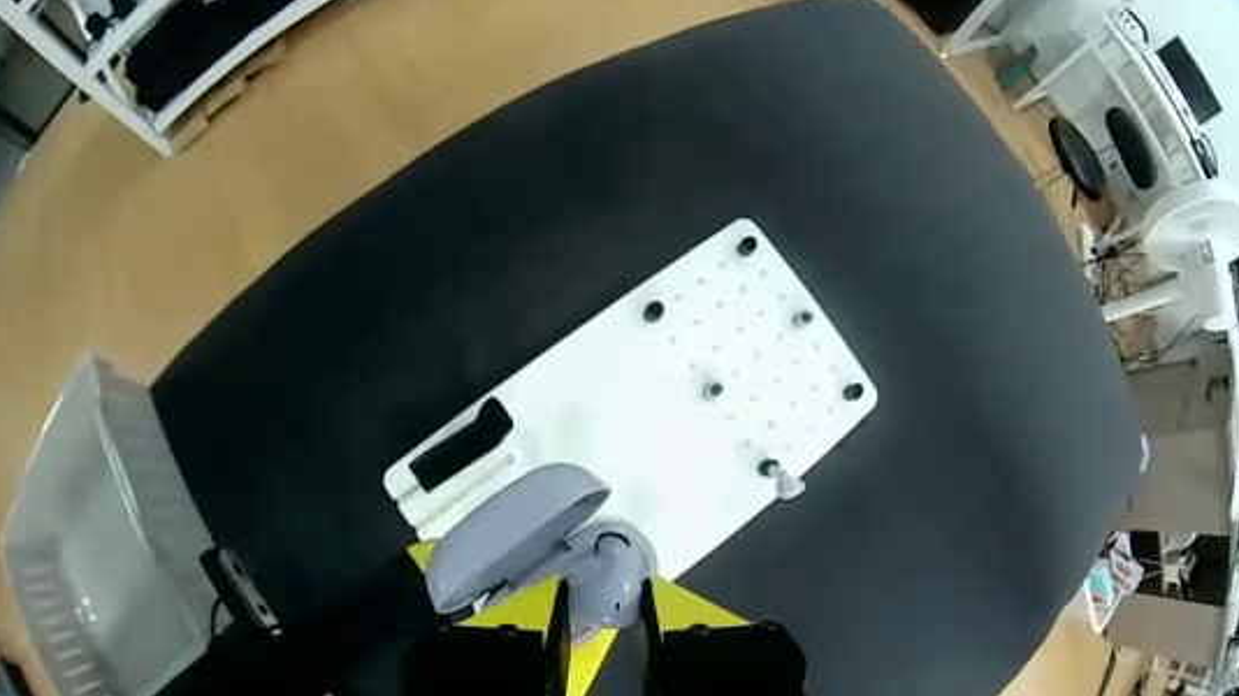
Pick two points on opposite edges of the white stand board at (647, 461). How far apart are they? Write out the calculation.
Real span ≈ 15.7 cm
Edge pixels: (562, 343), (711, 550)
Span in pixels = sqrt((711 - 562)^2 + (550 - 343)^2) = 255 px
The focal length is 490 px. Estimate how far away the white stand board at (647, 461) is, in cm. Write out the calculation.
Depth = focal length * real span / span in pixels = 490 * 15.7 / 255 = 30.2 cm
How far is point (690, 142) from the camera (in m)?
0.324
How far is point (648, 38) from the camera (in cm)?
115.7
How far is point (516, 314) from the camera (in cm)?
30.3
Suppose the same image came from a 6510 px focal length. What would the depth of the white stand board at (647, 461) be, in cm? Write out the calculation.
Depth = focal length * real span / span in pixels = 6510 * 15.7 / 255 = 400.8 cm
